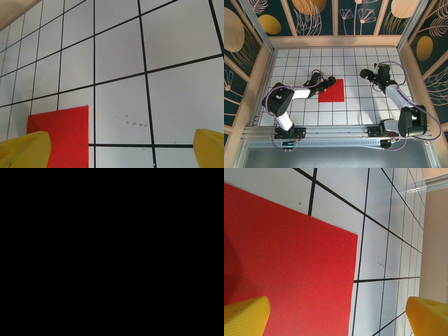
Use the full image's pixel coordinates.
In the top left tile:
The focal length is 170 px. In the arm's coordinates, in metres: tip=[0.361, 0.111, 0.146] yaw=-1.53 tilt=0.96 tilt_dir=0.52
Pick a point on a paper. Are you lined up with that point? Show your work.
Paper: at (62, 139)
Spot straight below the gripper: (182, 137)
Error right in the image: about -0.218 m
Error up in the image: about 0.001 m
Image right, in the arm's axes = (cos(yaw), sin(yaw)) = (cos(-1.53), sin(-1.53)) = (0.041, -0.999)
Image up, in the arm's axes = (-sin(yaw), cos(yaw)) = (0.999, 0.041)
Move = error right * image right + error up * image up = -0.218 * (0.041, -0.999) + 0.001 * (0.999, 0.041) = (-0.008, 0.218) m
Goal = tip + move = (0.361, 0.111) + (-0.008, 0.218) = (0.353, 0.329) m
Length of the move = sqrt((-0.008)^2 + 0.218^2) = 0.218 m
Lined up (within 0.02 m)? 0.218 >= 0.02, so no
